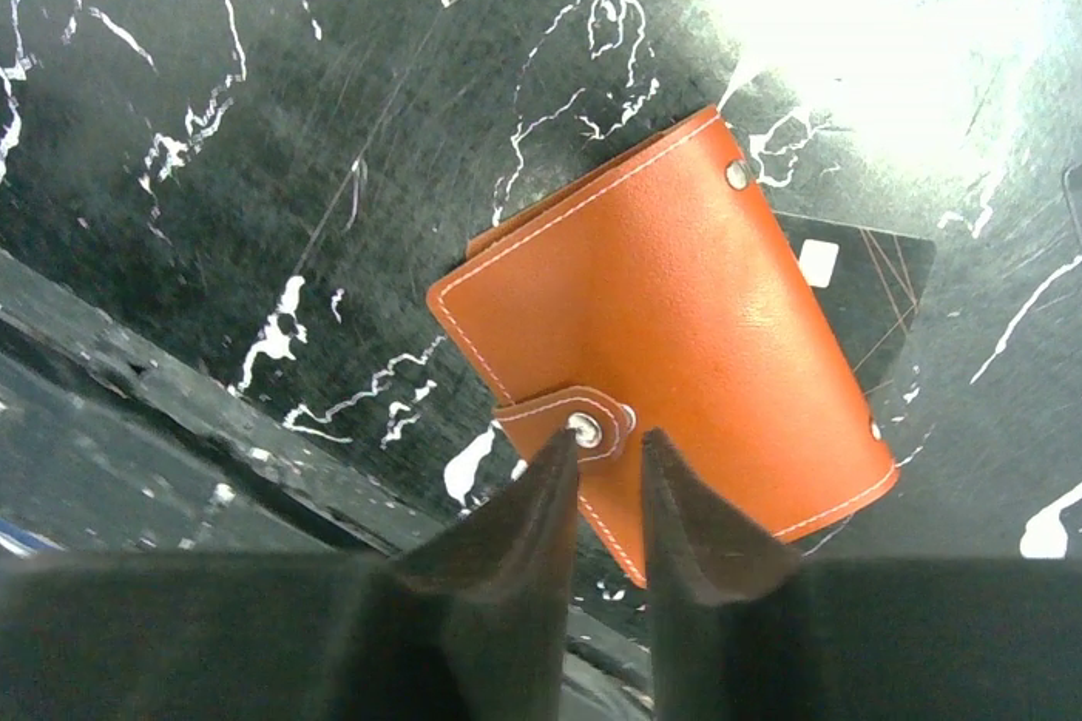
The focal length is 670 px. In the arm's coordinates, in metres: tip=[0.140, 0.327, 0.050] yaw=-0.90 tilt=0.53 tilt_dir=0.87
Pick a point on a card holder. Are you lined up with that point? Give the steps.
Card holder: at (625, 311)
Spot straight below the gripper: (614, 411)
Offset right in the picture ~ 0.003 m
Offset up in the picture ~ 0.025 m
Picture right, in the arm's axes = (cos(yaw), sin(yaw)) = (cos(-0.90), sin(-0.90)) = (0.622, -0.783)
Picture up, in the arm's axes = (-sin(yaw), cos(yaw)) = (0.783, 0.622)
Move = offset right * picture right + offset up * picture up = 0.003 * (0.622, -0.783) + 0.025 * (0.783, 0.622) = (0.021, 0.013) m
New position = tip + move = (0.140, 0.327) + (0.021, 0.013) = (0.161, 0.340) m
Distance to move = sqrt(0.021**2 + 0.013**2) = 0.025 m
Lined up (within 0.02 m)? 0.025 >= 0.02, so no
